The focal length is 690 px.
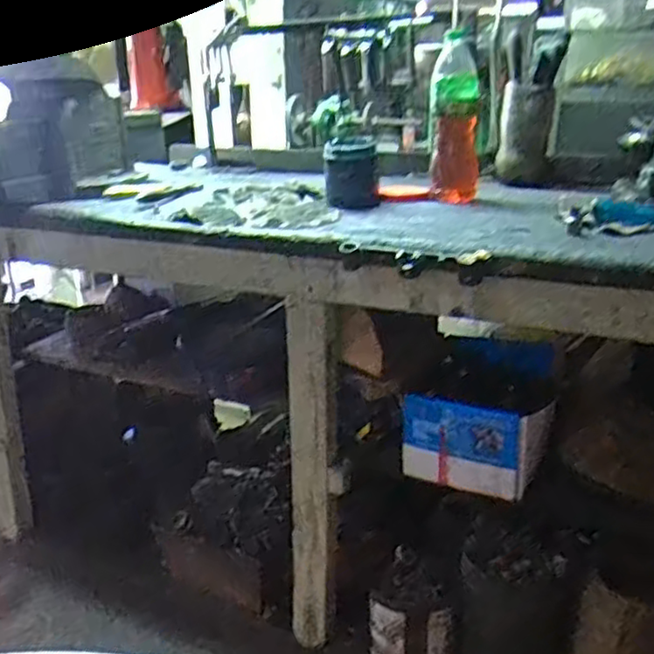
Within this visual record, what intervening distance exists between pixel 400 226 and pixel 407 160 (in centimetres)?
48.2

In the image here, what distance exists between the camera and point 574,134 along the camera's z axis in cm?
137.9

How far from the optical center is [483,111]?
4.563 feet

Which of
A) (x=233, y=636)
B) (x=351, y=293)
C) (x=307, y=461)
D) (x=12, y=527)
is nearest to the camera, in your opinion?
(x=351, y=293)

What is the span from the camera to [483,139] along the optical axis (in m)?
1.401

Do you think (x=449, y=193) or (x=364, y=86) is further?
(x=364, y=86)

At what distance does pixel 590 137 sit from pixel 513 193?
275mm

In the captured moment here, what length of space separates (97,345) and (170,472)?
343 mm

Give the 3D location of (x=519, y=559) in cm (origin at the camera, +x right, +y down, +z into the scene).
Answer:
(30.5, 36.7, 108.7)

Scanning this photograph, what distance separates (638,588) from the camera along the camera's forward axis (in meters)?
1.073

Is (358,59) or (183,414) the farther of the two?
(183,414)

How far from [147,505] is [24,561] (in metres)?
0.296

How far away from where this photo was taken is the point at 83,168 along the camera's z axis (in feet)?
4.217

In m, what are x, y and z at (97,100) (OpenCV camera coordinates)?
(-0.440, -0.433, 1.318)

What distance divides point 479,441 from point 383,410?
172 mm

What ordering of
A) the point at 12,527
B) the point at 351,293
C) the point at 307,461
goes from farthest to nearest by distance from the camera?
the point at 12,527, the point at 307,461, the point at 351,293

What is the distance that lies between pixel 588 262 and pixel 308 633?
0.813 meters

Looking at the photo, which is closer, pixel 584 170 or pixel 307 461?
pixel 307 461

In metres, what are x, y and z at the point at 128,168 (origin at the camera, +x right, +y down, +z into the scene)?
(-0.404, -0.324, 1.403)

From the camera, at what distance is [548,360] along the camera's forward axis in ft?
3.748

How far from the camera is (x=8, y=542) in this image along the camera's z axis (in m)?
1.552

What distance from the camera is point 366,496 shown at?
1.354m

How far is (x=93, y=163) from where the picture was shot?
130.8 centimetres
